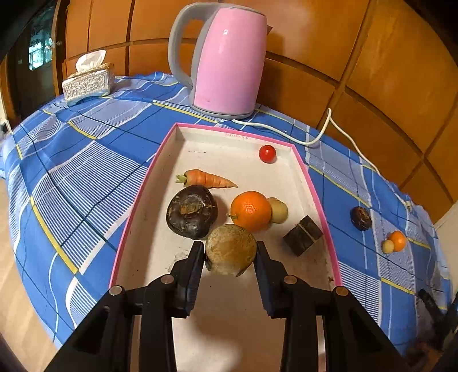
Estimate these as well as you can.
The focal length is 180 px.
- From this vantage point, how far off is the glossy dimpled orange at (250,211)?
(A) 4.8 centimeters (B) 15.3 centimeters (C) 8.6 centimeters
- B
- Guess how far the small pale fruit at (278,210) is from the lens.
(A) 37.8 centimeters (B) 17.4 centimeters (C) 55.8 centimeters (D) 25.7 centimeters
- B
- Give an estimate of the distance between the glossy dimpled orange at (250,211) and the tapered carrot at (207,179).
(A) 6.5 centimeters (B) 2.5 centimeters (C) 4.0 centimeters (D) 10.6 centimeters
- A
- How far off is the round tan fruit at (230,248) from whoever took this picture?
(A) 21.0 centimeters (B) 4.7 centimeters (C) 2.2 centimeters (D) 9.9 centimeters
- D
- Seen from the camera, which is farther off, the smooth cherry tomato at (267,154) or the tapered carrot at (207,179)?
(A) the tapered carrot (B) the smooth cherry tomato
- B
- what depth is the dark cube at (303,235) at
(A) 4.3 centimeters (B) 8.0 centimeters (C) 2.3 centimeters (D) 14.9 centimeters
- D
